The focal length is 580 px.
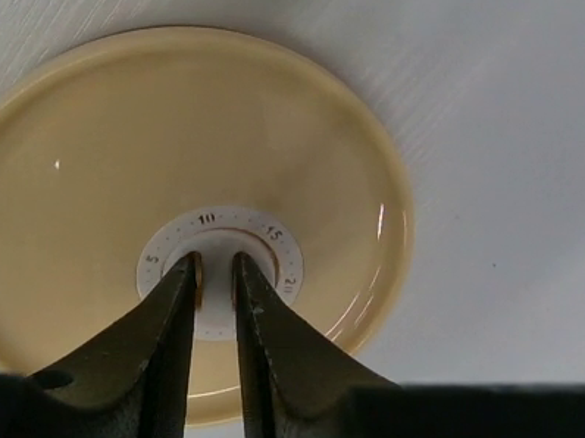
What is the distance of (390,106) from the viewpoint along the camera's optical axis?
14.3 centimetres

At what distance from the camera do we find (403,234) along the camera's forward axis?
158 millimetres

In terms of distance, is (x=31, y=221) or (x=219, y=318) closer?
(x=31, y=221)

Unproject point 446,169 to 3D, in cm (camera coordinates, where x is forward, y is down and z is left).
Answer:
(15.7, -1.3, -4.0)

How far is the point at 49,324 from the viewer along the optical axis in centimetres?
14.8

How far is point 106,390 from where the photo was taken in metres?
0.071

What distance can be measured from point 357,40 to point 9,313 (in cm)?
11.1

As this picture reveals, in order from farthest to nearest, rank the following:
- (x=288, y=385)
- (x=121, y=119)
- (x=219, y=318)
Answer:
(x=219, y=318) > (x=121, y=119) > (x=288, y=385)

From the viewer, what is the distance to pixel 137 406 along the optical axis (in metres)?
0.065

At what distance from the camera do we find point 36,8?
11.2cm

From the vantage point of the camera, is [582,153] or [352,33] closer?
[352,33]

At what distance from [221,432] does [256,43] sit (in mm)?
133

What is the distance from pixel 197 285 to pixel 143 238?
0.061 feet

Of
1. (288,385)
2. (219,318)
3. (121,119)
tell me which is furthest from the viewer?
(219,318)

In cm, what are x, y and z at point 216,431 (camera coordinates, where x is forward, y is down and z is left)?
(19.5, 7.1, 2.6)

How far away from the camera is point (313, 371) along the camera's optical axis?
84 mm

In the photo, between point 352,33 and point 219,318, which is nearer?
point 352,33

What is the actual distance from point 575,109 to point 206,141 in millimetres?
96

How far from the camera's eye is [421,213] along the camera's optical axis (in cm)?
16.3

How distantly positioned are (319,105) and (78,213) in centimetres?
6.3

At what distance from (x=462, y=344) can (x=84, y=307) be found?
0.120 m

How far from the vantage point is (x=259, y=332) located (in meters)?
0.098

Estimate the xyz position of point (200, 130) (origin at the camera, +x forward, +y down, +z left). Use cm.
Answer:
(12.9, -2.0, 2.1)
